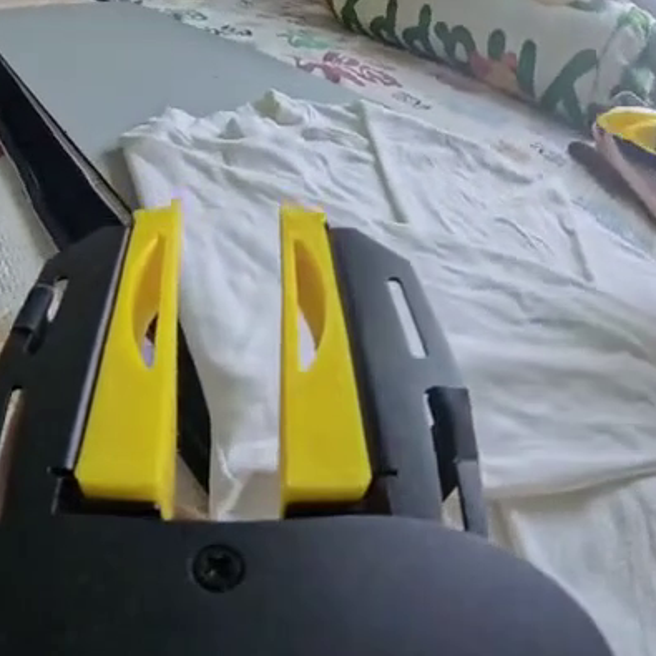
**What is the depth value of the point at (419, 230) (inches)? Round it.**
24 inches

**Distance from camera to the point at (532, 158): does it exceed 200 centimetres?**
No

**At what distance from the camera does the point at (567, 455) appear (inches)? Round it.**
16 inches

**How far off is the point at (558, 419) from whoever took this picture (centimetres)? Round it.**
44 centimetres

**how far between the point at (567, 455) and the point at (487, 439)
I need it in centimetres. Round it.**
9 centimetres

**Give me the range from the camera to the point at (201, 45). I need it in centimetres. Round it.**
106 centimetres

